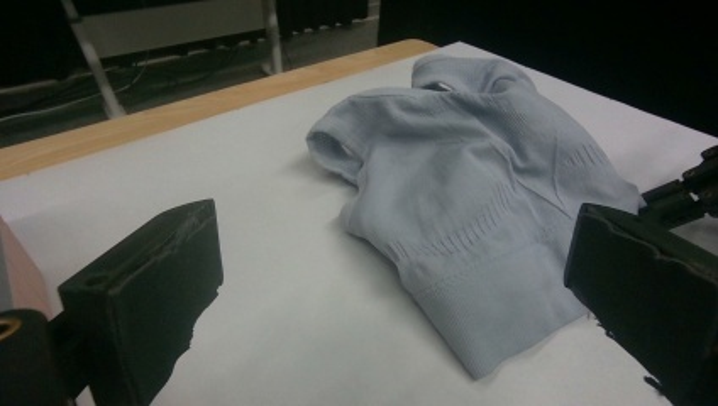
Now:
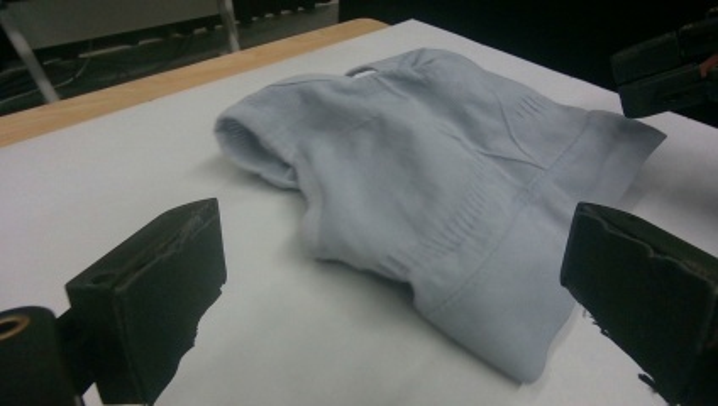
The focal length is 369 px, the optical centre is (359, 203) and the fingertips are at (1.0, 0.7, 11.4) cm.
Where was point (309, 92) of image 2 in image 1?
[382, 106]
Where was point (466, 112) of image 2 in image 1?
[519, 145]
